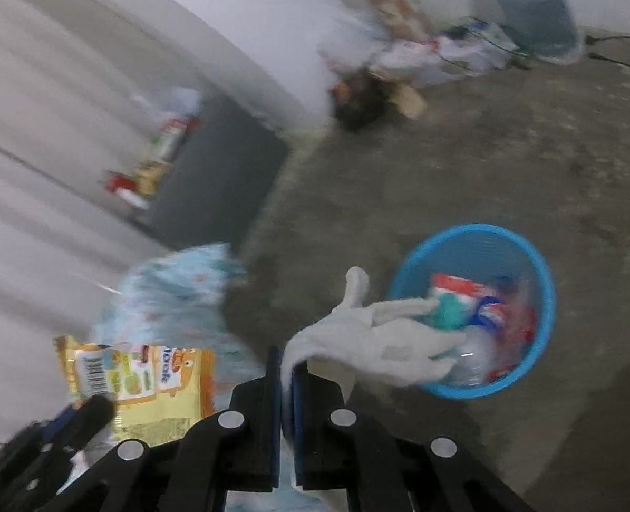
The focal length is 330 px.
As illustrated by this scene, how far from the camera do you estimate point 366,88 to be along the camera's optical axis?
3.146 ft

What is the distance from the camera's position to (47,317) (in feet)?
3.202

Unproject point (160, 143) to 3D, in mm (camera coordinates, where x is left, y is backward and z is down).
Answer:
(565, -1063, -433)

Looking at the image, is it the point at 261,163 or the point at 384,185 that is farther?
the point at 261,163

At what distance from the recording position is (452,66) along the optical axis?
0.846 m

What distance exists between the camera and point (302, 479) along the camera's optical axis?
6.4 centimetres

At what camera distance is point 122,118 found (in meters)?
1.088

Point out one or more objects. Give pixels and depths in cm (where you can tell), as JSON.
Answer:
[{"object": "white glove", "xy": [381, 334]}, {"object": "blue mesh bin", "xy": [534, 266]}, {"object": "wrapper", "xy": [149, 381], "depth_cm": 15.3}]

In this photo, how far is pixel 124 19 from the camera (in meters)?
0.907

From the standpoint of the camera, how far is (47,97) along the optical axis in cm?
83.2

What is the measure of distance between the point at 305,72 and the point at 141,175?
73.1 cm

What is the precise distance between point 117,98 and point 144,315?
1.121 metres

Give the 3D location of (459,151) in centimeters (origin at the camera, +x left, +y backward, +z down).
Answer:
(-39.5, -78.4, -28.3)

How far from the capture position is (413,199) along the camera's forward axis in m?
0.821

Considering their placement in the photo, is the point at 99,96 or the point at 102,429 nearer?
the point at 102,429

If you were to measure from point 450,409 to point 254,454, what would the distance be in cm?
60.4

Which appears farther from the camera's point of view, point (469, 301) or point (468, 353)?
point (469, 301)

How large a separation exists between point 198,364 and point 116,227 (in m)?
1.192
